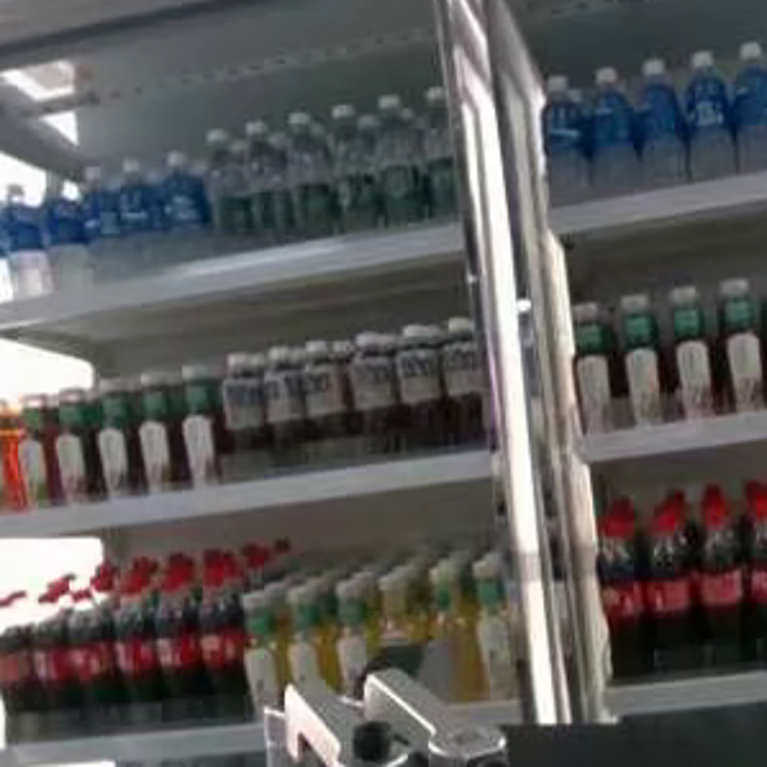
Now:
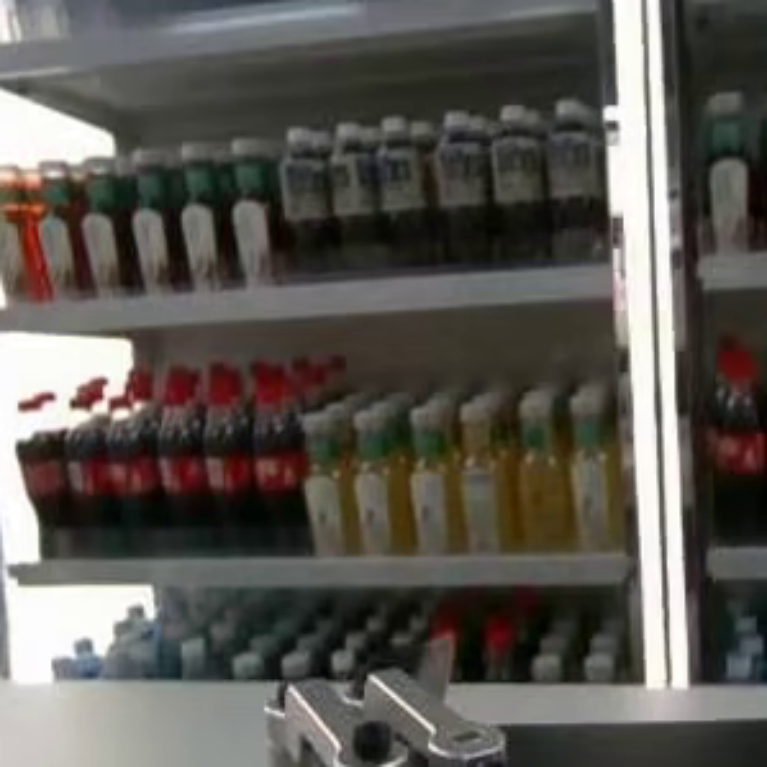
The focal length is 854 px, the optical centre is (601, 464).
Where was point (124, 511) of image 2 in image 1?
[83, 694]
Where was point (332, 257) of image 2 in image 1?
[267, 457]
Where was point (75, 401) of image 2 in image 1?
[44, 597]
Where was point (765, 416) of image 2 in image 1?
[640, 567]
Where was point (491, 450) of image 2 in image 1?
[408, 614]
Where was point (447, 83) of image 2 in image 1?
[369, 304]
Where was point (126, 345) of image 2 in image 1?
[97, 543]
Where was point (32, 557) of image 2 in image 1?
out of view
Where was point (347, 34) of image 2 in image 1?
[275, 278]
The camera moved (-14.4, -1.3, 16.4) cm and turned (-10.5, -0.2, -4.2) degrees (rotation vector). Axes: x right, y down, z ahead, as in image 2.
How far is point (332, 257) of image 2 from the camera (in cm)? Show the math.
In image 1: (267, 457)
Lens distortion: small
Corrected for the turn = (267, 457) rotated by (10.5, 0.2, 4.2) degrees = (271, 274)
Parallax in x = 271 − 332 = -61 px
Pixels from centre = 271 − 601 = -330 px
Depth = (focal length × move right − pixels from centre × move ahead) / parallax = (854 × (-14.4) − (-330) × 16.4) / (-61) = (-12297.6 − (-5412)) / (-61) = -6885.6 / (-61) = 112.9 cm
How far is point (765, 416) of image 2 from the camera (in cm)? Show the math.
In image 1: (640, 567)
Lens distortion: small
Corrected for the turn = (640, 567) rotated by (10.5, 0.2, 4.2) degrees = (641, 413)
Parallax in x = 641 − 765 = -124 px
Pixels from centre = 641 − 601 = 40 px
Depth = (focal length × move right − pixels from centre × move ahead) / parallax = (854 × (-14.4) − 40 × 16.4) / (-124) = (-12297.6 − 656) / (-124) = -12953.6 / (-124) = 104.5 cm
